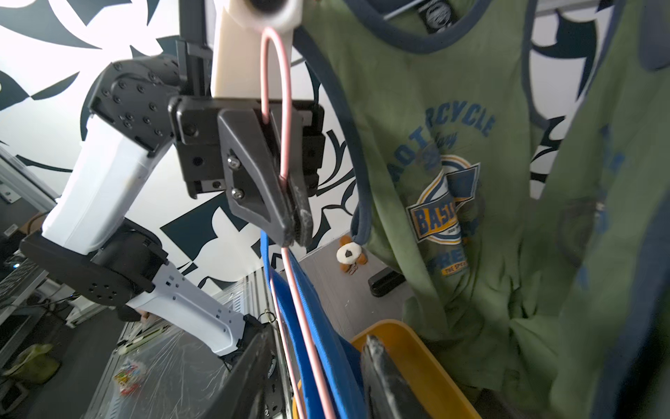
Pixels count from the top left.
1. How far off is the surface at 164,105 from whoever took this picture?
approx. 20.9 cm
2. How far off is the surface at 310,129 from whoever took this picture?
approx. 18.0 cm
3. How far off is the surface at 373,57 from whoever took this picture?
approx. 24.8 cm
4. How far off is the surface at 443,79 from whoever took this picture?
approx. 29.2 cm
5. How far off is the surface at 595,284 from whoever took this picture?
approx. 15.7 cm
